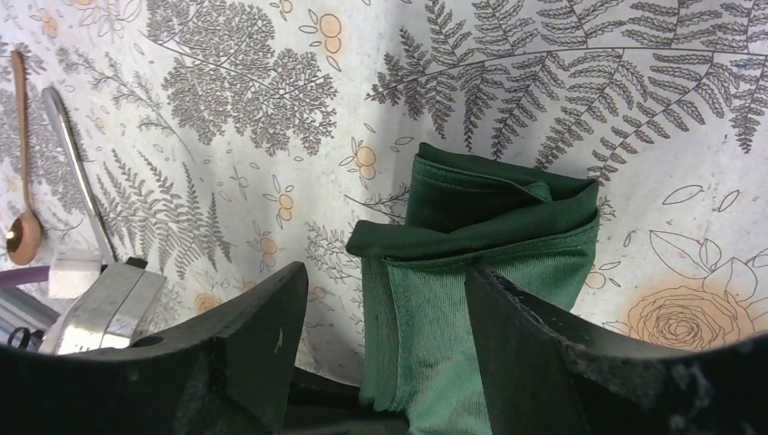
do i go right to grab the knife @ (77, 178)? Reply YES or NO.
NO
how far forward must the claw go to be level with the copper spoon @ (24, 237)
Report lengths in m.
0.14 m
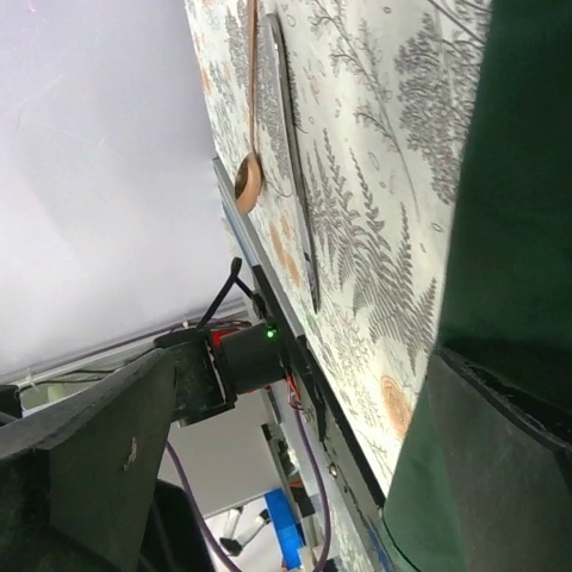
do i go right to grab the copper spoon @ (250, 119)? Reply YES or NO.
NO
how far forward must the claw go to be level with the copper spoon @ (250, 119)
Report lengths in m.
0.24 m
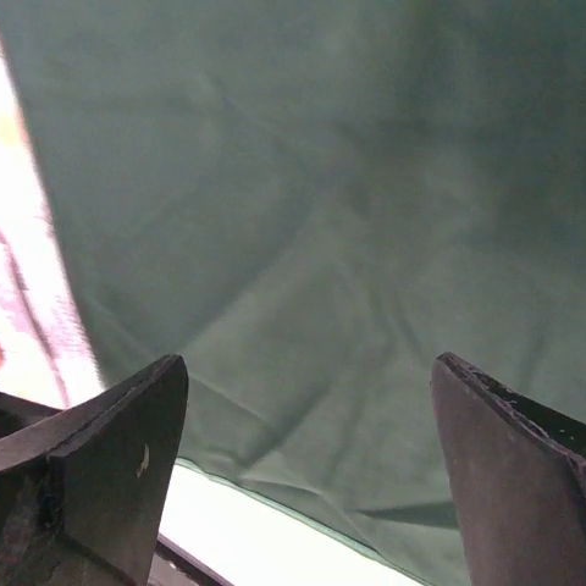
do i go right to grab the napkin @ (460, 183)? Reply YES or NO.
YES
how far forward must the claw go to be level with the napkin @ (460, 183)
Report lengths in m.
0.06 m
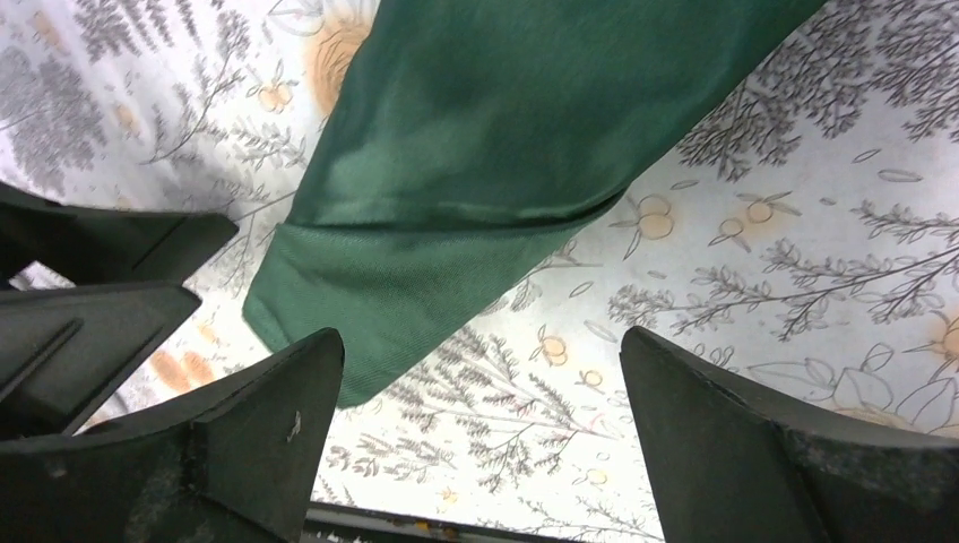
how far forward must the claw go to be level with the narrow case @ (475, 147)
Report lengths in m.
0.05 m
